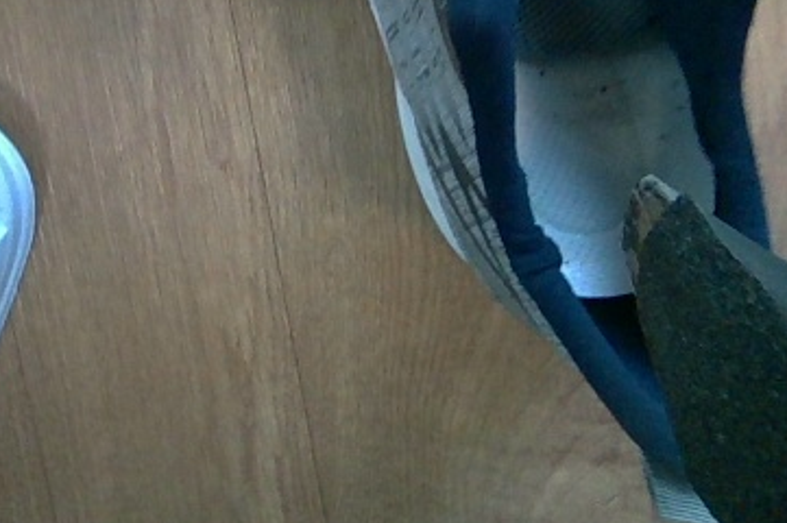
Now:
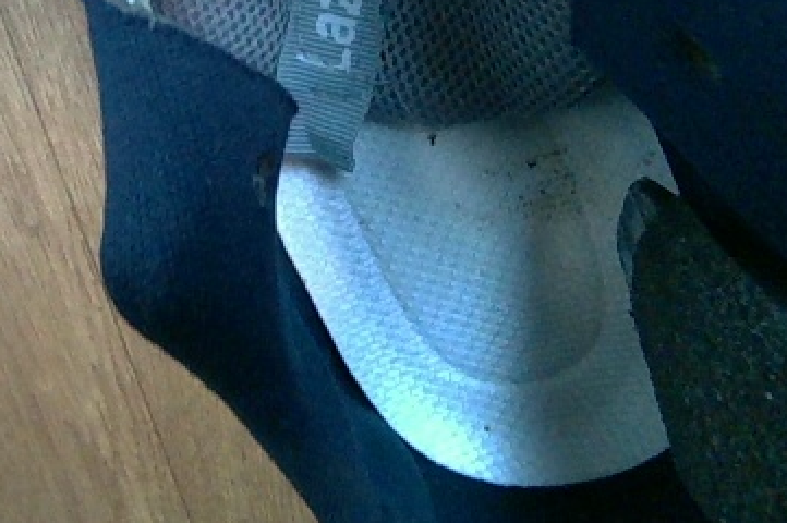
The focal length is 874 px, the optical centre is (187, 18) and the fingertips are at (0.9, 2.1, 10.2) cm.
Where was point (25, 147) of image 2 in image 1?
[228, 98]
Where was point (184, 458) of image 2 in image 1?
[310, 360]
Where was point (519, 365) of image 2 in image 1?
[590, 221]
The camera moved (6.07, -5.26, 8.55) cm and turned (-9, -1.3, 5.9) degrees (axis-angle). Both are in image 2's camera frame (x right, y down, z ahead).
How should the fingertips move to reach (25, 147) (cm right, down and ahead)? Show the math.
Same point in image 1: (228, 98)
Lens distortion: small
With the camera's turn undone = (228, 98) rotated by (9, 1.3, -5.9) degrees = (249, -45)
Shift in x = 249 − 25 = 224 px
Pixels from centre = 249 − 187 = 62 px
Depth = (focal length × move right − pixels from centre × move ahead) / shift = (874 × 6.07 − 62 × 8.55) / 224 = (5305.18 − 530.1) / 224 = 4775.08 / 224 = 21.3 cm
Right of the camera = (x − centre x) × depth / focal length = (25 − 187) × 21.3 / 874 = -3.9 cm
Down from the camera = (y − centre y) × depth / focal length = (147 − 18) × 21.3 / 874 = 3.1 cm
Offset = (right, down, depth) − fingertips = (-3.9, 3.1, 21.3) − (0.9, 2.1, 10.2) = (-4.8, 1.0, 11.1) cm
Between the fingers? no
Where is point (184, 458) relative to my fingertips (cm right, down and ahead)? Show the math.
Same point in image 1: (310, 360)
Lens distortion: small
With the camera's turn undone = (310, 360) rotated by (9, 1.3, -5.9) degrees = (350, 196)
Shift in y = 196 − 458 = -262 px
Pixels from centre = 196 − 18 = 178 px
Depth = (focal length × move down − pixels from centre × move ahead) / shift = (874 × (-5.26) − 178 × 8.55) / (-262) = (-4597.24 − 1521.9) / (-262) = -6119.14 / (-262) = 23.4 cm
Right of the camera = (x − centre x) × depth / focal length = (184 − 187) × 23.4 / 874 = -0.1 cm
Down from the camera = (y − centre y) × depth / focal length = (458 − 18) × 23.4 / 874 = 11.8 cm
Offset = (right, down, depth) − fingertips = (-0.1, 11.8, 23.4) − (0.9, 2.1, 10.2) = (-1.0, 9.7, 13.2) cm
Between the fingers? no
